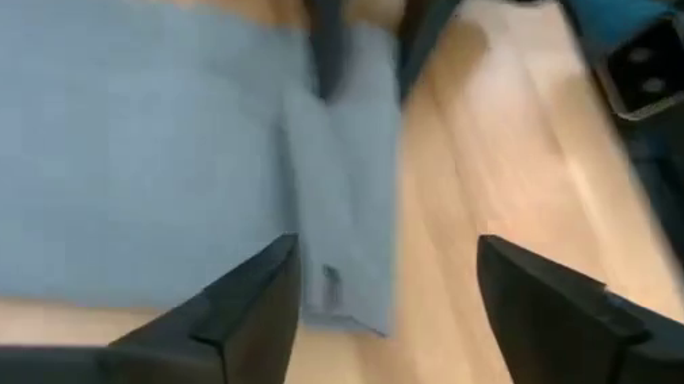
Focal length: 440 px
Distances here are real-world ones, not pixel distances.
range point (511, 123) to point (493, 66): 33 mm.
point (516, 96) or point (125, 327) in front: Point (125, 327).
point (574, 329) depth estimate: 68 mm.
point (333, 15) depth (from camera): 169 mm.
